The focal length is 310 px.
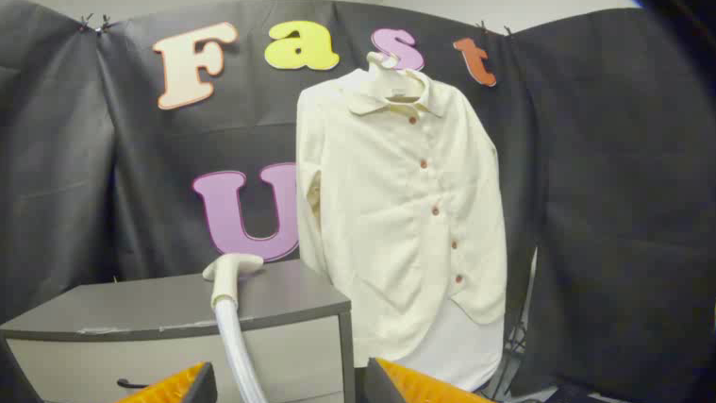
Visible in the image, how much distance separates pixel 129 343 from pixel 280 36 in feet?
3.404

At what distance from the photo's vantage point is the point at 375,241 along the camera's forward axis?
1.936 feet

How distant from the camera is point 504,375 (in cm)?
120.2

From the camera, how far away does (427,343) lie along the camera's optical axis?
59.6 centimetres

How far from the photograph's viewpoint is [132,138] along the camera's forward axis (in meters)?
0.705

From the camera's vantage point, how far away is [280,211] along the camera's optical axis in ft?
2.880

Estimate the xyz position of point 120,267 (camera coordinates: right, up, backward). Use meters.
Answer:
(-0.690, -0.208, -0.691)

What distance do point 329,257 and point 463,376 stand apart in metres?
0.518

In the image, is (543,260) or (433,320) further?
(543,260)

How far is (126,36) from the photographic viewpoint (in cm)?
68.1

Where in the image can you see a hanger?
(384,69)

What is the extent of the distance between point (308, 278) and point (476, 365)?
1.795 ft

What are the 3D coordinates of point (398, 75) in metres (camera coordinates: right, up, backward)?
(0.107, 0.332, -0.661)

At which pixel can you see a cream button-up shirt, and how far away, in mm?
(403, 205), 625 mm

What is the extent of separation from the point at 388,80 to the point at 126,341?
0.740 m

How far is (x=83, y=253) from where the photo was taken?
578 millimetres

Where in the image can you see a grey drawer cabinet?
[172,328]

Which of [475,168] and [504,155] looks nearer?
[475,168]

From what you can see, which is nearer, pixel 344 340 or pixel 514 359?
pixel 344 340

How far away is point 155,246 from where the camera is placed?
733 millimetres
